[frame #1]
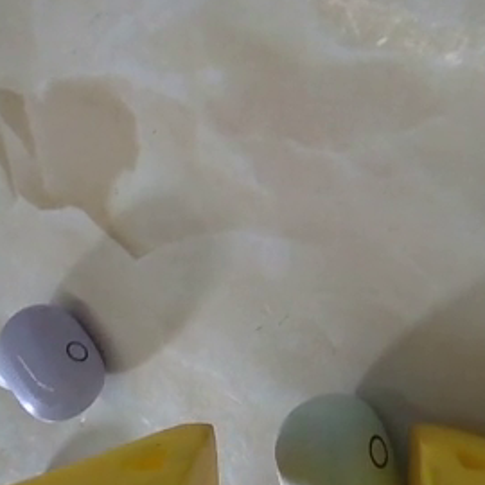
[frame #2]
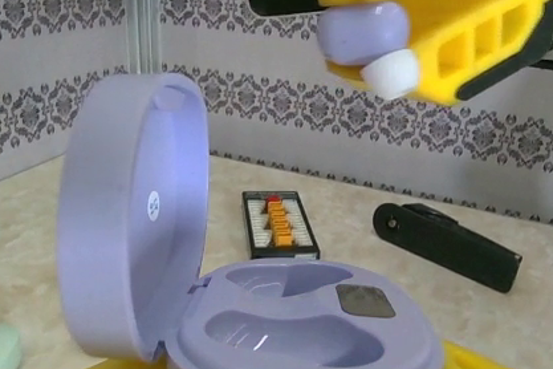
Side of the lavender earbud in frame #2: right.
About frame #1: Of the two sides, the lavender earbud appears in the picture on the left.
